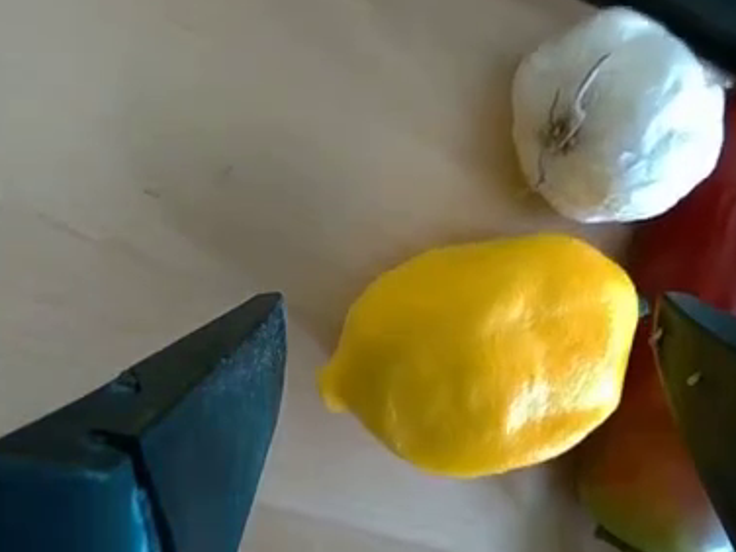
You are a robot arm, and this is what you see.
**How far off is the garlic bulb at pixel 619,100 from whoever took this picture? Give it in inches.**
5.1 inches

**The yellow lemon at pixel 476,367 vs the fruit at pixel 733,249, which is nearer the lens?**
The yellow lemon

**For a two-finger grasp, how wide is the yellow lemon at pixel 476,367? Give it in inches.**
2.5 inches

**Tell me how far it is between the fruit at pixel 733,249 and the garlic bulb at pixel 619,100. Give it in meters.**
0.049 meters

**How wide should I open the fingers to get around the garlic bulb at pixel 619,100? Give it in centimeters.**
4.3 centimeters

